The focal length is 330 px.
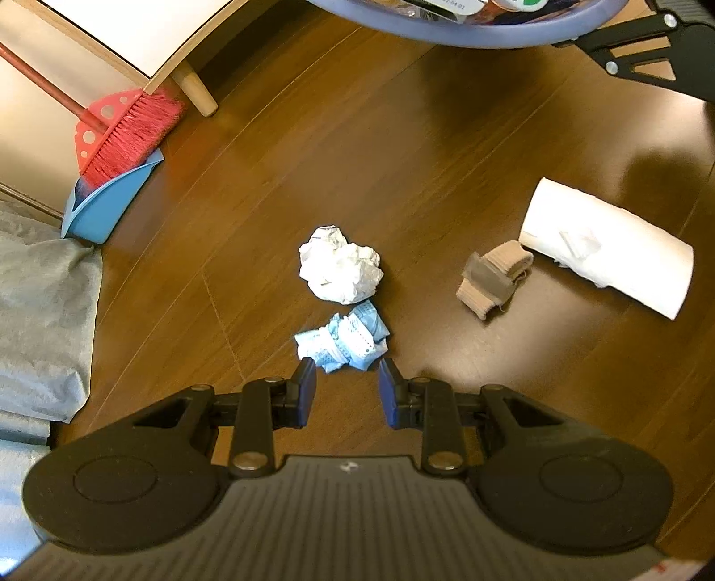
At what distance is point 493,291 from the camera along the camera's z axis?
0.164 m

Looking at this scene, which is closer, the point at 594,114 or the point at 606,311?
the point at 606,311

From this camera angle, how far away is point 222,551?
36 mm

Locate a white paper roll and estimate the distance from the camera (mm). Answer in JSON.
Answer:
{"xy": [607, 254], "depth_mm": 133}

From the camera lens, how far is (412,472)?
5.9 centimetres

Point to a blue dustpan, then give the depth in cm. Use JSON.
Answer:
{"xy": [103, 206], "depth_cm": 47.0}

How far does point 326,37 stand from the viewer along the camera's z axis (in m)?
0.363

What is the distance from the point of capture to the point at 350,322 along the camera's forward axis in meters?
0.189

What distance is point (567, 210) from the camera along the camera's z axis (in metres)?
0.148

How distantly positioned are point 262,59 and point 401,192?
0.416 meters

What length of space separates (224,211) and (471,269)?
0.876ft

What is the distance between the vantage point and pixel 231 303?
28.1cm

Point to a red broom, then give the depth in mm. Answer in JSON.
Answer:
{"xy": [130, 130], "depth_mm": 469}

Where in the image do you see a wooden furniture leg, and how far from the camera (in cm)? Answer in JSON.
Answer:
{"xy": [196, 90], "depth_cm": 39.9}

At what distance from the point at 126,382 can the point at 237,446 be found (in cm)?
40.4

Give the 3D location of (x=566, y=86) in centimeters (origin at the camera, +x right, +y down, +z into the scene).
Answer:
(16.7, -16.2, 18.8)

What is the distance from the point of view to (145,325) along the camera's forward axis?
35.2 centimetres

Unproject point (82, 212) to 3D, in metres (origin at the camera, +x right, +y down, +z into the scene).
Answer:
(-0.505, -0.142, 0.443)

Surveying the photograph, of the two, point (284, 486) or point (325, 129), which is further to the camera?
point (325, 129)

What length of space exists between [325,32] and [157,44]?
0.241 m

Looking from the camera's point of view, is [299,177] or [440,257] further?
[299,177]

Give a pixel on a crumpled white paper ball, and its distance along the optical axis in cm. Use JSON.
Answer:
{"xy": [339, 265], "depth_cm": 19.2}

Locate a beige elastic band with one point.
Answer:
[491,281]
